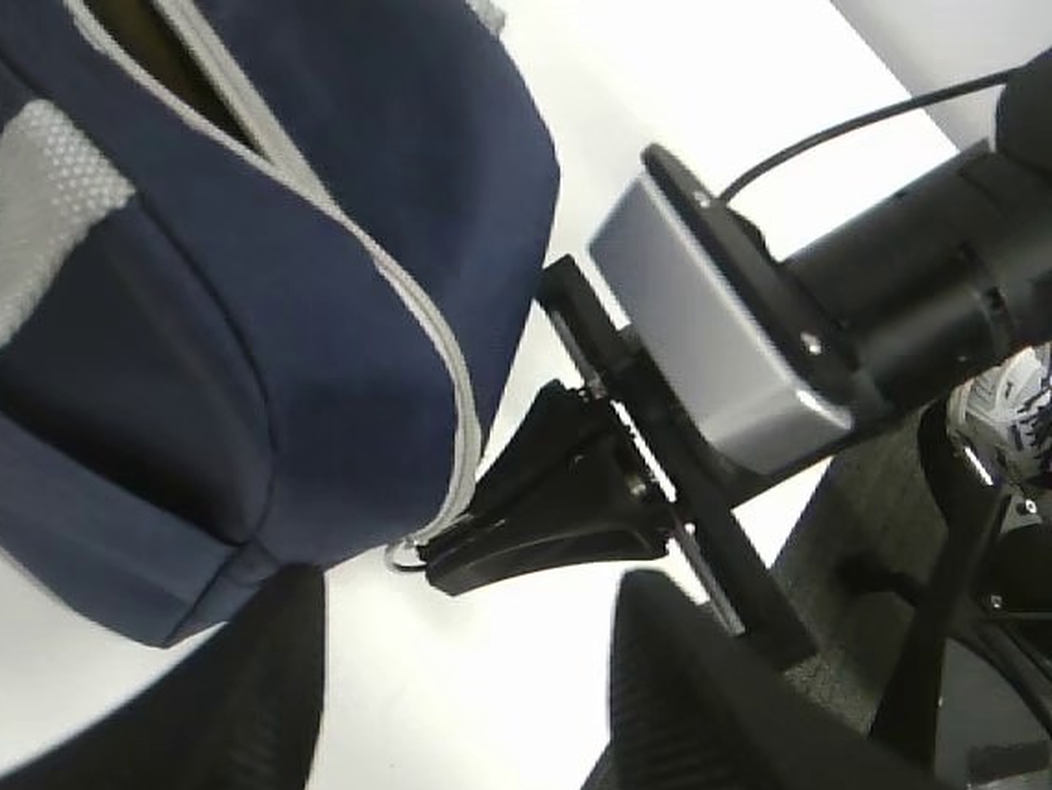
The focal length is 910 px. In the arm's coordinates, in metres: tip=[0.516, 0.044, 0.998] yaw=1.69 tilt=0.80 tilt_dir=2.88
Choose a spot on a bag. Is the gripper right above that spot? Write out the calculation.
Bag: pixel (198, 295)
Spot straight below the gripper: (231, 716)
Error right in the picture ≈ -0.040 m
Error up in the picture ≈ 0.061 m
Picture right, in the arm's axes = (cos(yaw), sin(yaw)) = (cos(1.69), sin(1.69)) = (-0.119, 0.993)
Picture up, in the arm's axes = (-sin(yaw), cos(yaw)) = (-0.993, -0.119)
Move = error right * picture right + error up * picture up = -0.040 * (-0.119, 0.993) + 0.061 * (-0.993, -0.119) = (-0.056, -0.047) m
New position = tip + move = (0.516, 0.044) + (-0.056, -0.047) = (0.460, -0.003) m
Distance to move = sqrt((-0.056)^2 + (-0.047)^2) = 0.073 m
Lined up (within 0.02 m)? 0.073 >= 0.02, so no
